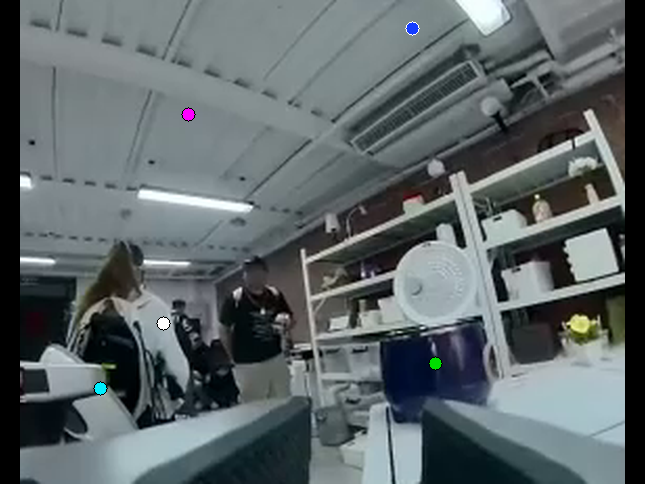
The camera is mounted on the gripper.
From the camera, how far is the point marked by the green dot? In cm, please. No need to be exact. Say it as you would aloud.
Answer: Sixty-two centimetres.
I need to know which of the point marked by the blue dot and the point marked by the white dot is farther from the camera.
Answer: The point marked by the blue dot.
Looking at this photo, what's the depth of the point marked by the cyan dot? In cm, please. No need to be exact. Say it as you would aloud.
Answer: Twenty-four centimetres.
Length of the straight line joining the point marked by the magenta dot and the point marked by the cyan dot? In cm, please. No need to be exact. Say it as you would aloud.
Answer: Two hundred fifty-nine centimetres.
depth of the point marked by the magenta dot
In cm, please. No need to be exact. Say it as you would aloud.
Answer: Two hundred thirty-eight centimetres.
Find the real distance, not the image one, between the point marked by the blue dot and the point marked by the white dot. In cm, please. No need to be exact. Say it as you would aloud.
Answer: Two hundred nineteen centimetres.
